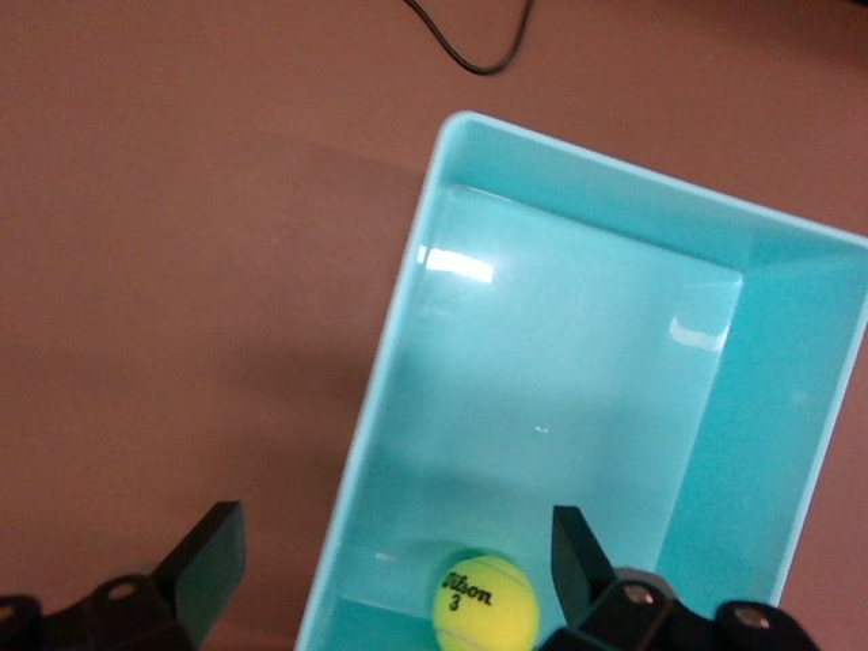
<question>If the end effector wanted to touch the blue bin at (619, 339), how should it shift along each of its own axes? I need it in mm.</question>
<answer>140 millimeters to the right; 27 millimeters up; 207 millimeters forward</answer>
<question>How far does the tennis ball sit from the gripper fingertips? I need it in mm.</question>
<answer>189 millimeters</answer>
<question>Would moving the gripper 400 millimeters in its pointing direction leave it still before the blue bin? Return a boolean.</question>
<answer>false</answer>
